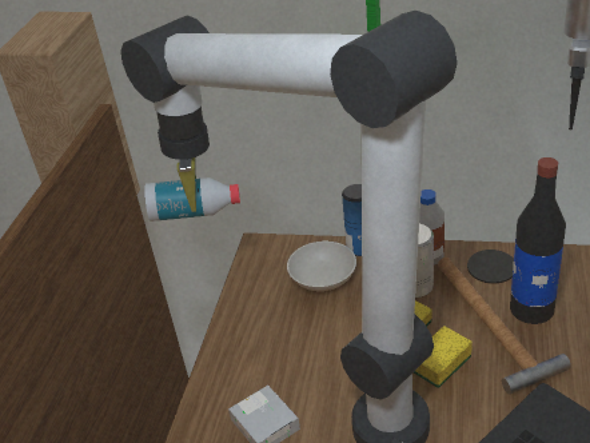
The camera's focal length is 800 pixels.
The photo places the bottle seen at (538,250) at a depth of 1.21 m.
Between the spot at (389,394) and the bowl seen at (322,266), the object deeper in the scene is the bowl seen at (322,266).
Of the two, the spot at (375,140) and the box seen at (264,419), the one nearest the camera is the spot at (375,140).
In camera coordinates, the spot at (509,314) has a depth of 1.34 m.
